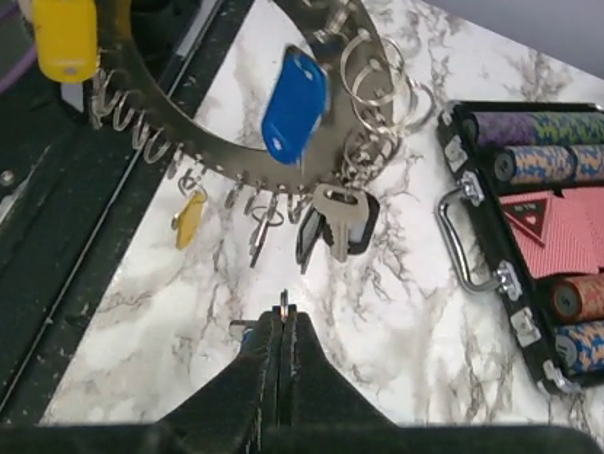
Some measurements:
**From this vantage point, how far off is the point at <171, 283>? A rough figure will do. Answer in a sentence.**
Its depth is about 44 cm.

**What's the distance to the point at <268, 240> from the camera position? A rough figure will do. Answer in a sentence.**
The point at <268, 240> sits about 49 cm away.

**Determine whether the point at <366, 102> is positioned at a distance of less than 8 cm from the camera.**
Nope.

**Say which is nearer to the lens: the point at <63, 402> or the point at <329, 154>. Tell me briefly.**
Closer: the point at <329, 154>

